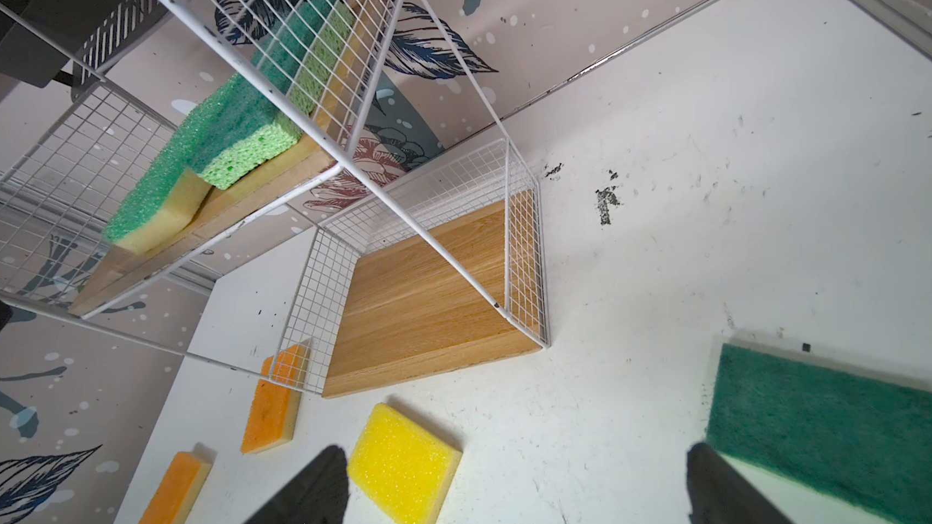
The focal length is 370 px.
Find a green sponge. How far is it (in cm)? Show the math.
Pixel: (854, 435)
Endpoints: (832, 495), (860, 376)
Apparent size = sqrt((860 - 832)^2 + (495 - 376)^2) = 122 px
Physical size ≈ 6.6 cm
Depth = focal length * physical size / apparent size = 370 * 6.6 / 122 = 20.0 cm
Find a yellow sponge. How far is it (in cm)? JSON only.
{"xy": [403, 465], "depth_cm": 34.1}
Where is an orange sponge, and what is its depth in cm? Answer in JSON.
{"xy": [173, 499], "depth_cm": 48.3}
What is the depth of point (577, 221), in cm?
40.4
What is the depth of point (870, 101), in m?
0.32
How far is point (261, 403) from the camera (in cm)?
48.5
